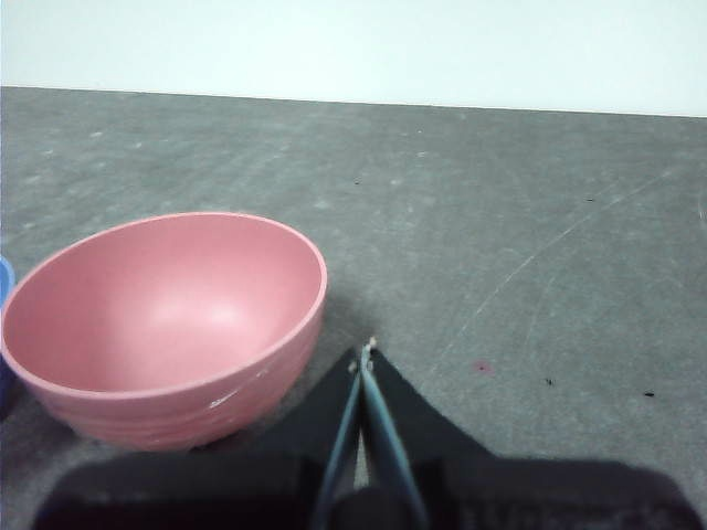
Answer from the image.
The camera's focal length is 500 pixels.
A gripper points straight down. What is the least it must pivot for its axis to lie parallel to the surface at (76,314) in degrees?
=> 20
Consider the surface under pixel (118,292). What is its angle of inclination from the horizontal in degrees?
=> 63
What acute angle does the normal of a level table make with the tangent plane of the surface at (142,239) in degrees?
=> 20
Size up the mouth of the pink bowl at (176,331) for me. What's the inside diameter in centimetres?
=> 14.7
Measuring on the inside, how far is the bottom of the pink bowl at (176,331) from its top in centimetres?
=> 7.6
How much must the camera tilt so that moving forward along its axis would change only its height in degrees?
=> 56
